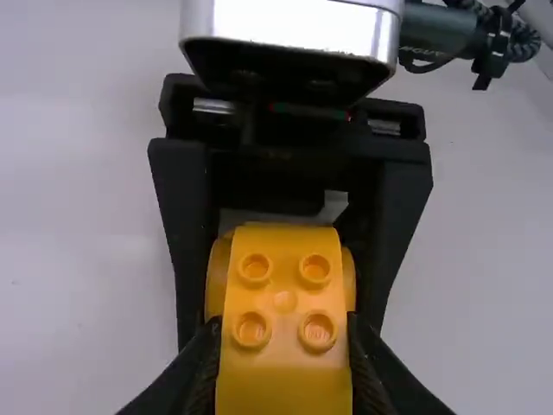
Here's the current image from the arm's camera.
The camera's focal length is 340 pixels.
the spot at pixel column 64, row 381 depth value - 12.0 cm
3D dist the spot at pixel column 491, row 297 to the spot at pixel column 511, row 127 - 15.5 cm
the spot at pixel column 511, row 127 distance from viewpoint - 25.2 cm
